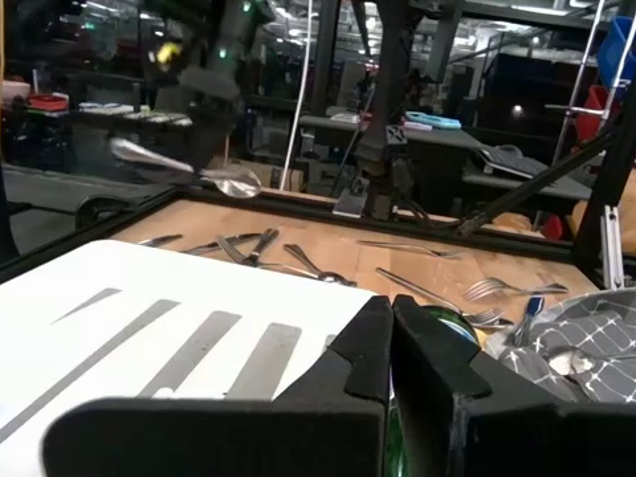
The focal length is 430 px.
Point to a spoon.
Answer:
[237, 183]

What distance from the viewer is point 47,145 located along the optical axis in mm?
3654

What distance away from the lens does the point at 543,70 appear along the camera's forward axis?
9.536 feet

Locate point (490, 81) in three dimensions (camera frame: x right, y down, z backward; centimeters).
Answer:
(127.6, -115.7, -310.3)

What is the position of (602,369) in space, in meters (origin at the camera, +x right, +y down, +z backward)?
(0.265, 0.122, -0.383)

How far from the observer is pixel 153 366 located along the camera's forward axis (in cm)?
34.7

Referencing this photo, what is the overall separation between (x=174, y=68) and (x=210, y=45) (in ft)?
0.156

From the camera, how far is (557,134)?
9.294ft

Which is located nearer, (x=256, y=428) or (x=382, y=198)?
(x=256, y=428)

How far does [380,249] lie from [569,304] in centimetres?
27.6

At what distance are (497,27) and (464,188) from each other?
252.3 centimetres

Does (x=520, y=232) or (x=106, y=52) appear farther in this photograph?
(x=106, y=52)

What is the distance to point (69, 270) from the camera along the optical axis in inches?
17.14

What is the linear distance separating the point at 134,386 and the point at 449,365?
315mm

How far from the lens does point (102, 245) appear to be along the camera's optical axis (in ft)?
1.532

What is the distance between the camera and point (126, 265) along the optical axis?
47.0cm

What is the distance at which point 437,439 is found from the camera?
6.4 centimetres

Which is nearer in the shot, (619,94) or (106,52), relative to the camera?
(619,94)
